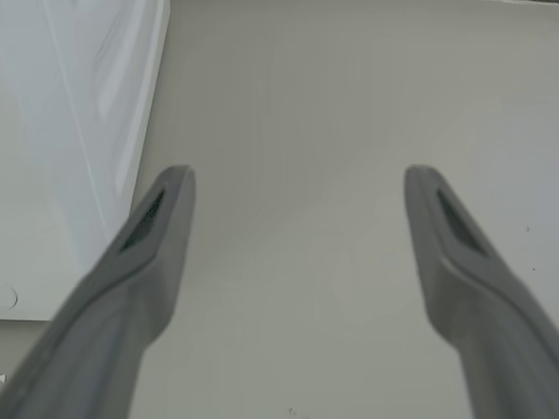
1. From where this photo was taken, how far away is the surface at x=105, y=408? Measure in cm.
7.2 cm.
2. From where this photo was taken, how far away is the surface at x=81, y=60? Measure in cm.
34.8 cm.
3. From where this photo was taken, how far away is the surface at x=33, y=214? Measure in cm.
33.4 cm.
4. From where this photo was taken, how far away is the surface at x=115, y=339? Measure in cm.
7.8 cm.
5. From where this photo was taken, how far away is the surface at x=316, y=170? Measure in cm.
62.5 cm.
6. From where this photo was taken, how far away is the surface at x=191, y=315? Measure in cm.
51.0 cm.
